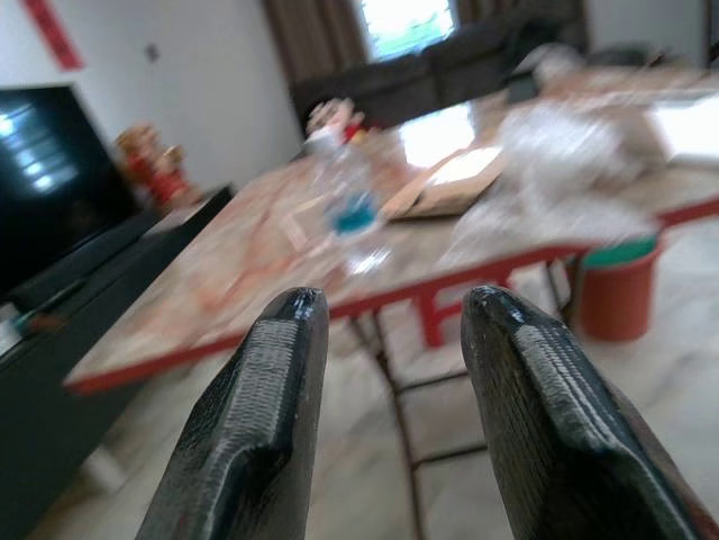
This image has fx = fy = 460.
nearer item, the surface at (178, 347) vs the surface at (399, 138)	the surface at (178, 347)
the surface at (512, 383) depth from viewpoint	0.07 meters
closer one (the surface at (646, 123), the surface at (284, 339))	the surface at (284, 339)
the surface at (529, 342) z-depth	0.07 meters
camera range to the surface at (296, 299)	0.08 meters
